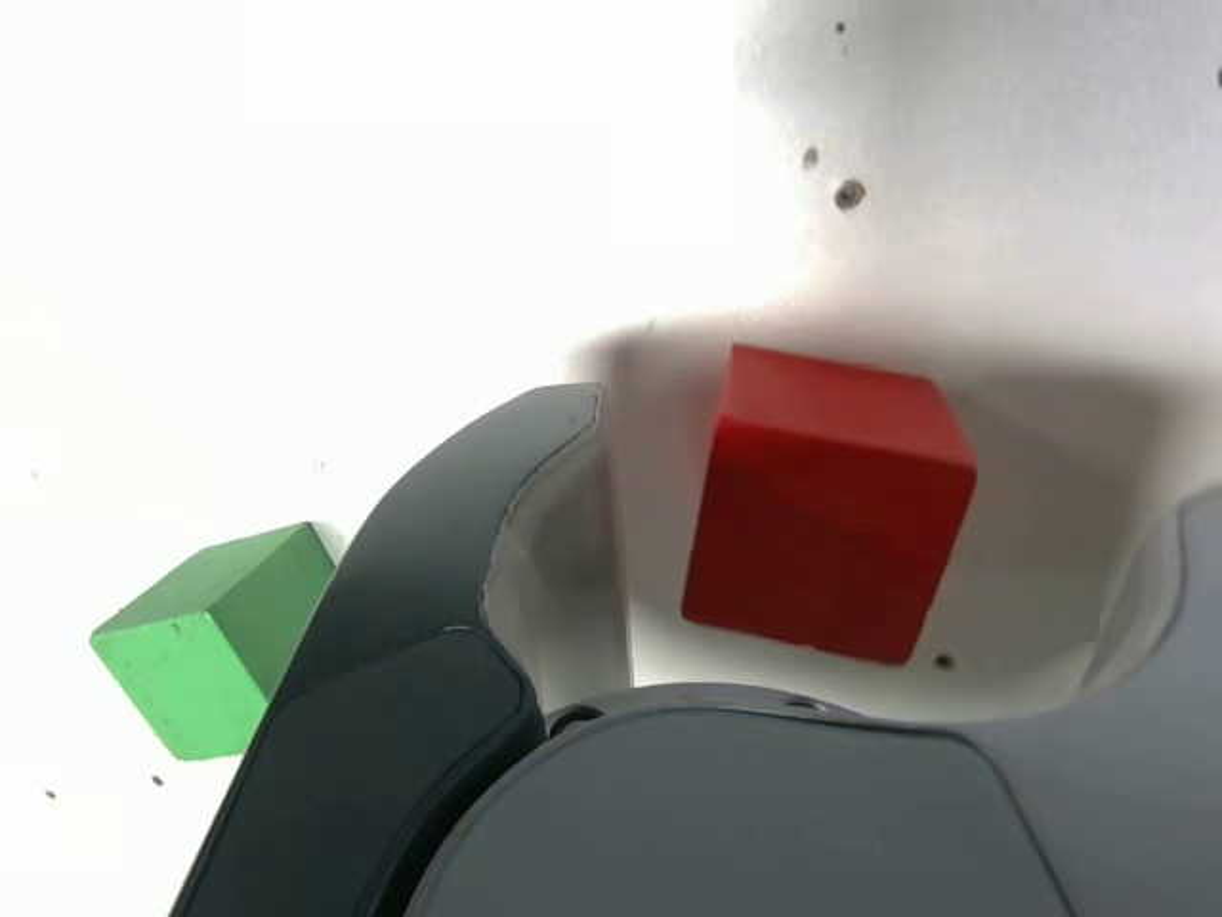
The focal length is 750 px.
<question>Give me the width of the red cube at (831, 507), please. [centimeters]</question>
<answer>around 3.9 cm</answer>
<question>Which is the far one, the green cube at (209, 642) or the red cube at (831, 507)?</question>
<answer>the green cube</answer>
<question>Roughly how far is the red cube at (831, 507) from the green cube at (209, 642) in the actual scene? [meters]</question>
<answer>around 0.137 m</answer>
